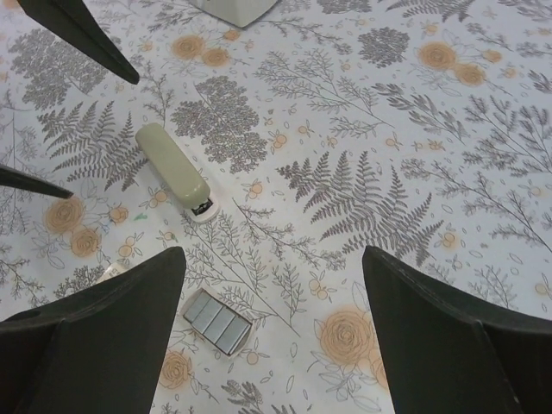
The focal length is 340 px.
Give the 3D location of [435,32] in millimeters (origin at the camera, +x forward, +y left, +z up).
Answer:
(384, -182, 204)

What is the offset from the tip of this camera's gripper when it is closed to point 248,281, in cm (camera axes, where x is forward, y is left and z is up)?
(14.3, 2.2, -4.2)

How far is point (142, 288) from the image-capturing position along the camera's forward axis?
10.3 centimetres

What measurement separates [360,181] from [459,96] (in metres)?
0.14

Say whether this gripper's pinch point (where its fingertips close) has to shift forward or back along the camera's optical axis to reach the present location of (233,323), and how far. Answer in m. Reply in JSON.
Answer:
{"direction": "forward", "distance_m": 0.119}

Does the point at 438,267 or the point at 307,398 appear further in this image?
the point at 438,267

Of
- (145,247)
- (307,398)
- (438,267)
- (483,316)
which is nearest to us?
(483,316)

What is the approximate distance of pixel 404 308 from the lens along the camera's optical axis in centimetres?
10.2

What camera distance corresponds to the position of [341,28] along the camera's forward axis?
1.306 feet

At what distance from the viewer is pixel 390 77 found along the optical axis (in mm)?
364

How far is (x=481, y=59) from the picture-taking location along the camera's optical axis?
0.36 m

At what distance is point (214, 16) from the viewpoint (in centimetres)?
42.3

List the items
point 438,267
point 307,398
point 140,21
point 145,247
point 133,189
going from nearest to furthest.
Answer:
point 307,398, point 438,267, point 145,247, point 133,189, point 140,21

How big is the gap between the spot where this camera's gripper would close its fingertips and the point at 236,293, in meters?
0.15

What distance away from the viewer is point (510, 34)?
37.4 centimetres

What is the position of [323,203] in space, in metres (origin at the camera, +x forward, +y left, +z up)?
(0.314, -0.044, 0.007)

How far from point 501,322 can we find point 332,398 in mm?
220

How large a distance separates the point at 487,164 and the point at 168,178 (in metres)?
0.29

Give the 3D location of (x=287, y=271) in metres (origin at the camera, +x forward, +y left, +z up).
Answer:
(0.293, -0.010, -0.052)

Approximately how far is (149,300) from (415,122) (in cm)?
31.6

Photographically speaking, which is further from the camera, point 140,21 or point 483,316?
point 140,21

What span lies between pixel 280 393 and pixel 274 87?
0.30 m

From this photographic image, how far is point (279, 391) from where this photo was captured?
0.26 m

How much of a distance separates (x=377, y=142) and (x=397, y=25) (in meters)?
0.17

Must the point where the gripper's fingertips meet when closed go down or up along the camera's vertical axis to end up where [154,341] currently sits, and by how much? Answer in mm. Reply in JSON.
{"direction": "down", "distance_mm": 25}

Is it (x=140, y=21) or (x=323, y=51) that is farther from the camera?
(x=140, y=21)

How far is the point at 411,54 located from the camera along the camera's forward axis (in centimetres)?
37.4
